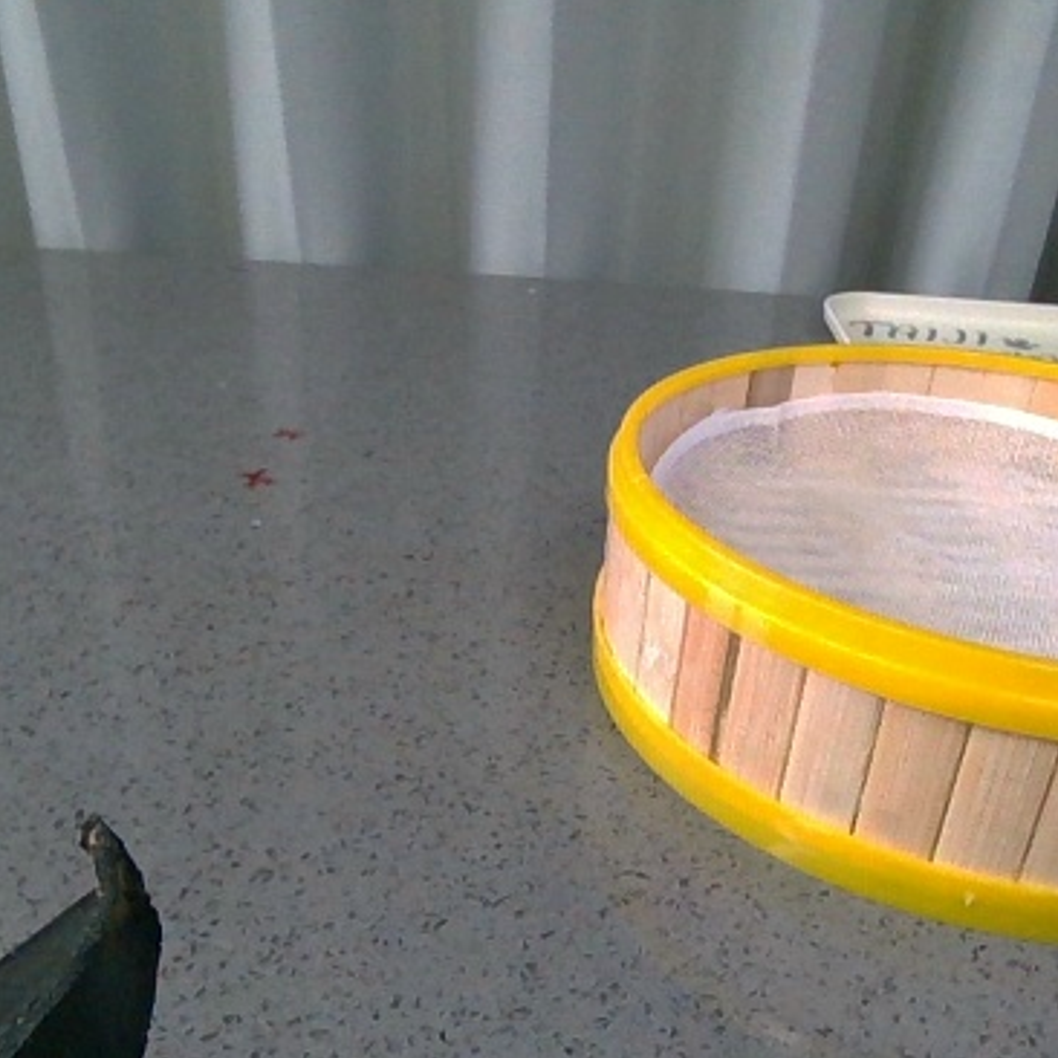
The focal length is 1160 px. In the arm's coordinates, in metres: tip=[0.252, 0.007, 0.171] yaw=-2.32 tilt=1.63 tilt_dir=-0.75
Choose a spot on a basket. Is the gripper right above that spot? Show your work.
Basket: pixel (972, 781)
Where the gripper would land: below the image
Offset right in the image: about 0.083 m
Offset up in the image: about 0.117 m
Image right, in the arm's axes = (cos(yaw), sin(yaw)) = (cos(-2.32), sin(-2.32)) = (-0.681, -0.732)
Image up, in the arm's axes = (-sin(yaw), cos(yaw)) = (0.732, -0.681)
Move = offset right * image right + offset up * image up = 0.083 * (-0.681, -0.732) + 0.117 * (0.732, -0.681) = (0.029, -0.140) m
Target = tip + move = (0.252, 0.007) + (0.029, -0.140) = (0.281, -0.133) m
Distance to move = sqrt(0.029^2 + (-0.140)^2) = 0.143 m
Lined up (within 0.02 m)? 0.143 >= 0.02, so no
